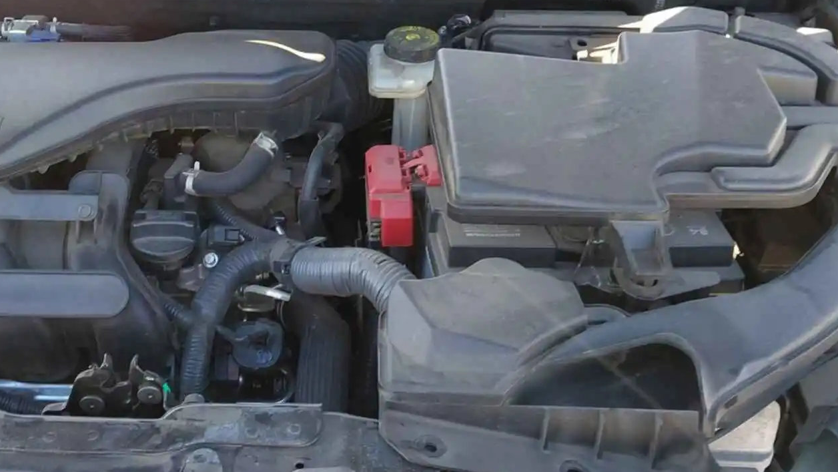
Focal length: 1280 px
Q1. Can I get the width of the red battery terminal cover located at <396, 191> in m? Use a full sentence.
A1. From the image, the width of the red battery terminal cover located at <396, 191> is estimated at 0.07 m.

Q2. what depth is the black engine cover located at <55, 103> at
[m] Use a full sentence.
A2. The black engine cover located at <55, 103> appears at a camera distance of 1.28 m.

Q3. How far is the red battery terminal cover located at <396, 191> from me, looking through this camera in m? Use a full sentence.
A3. The red battery terminal cover located at <396, 191> appears at a camera distance of 1.26 m.

